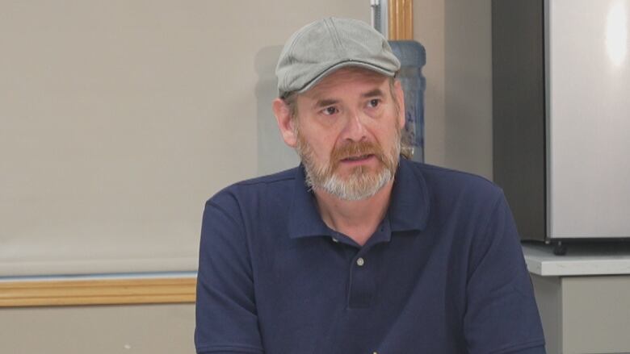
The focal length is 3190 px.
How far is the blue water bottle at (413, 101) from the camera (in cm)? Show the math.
Edge pixels: (402, 40), (422, 162)
Actual size ≈ 22.9 cm
Size in the image = sqrt((422 - 402)^2 + (162 - 40)^2) = 124 px
Depth = focal length * actual size / size in the image = 3190 * 22.9 / 124 = 589.1 cm
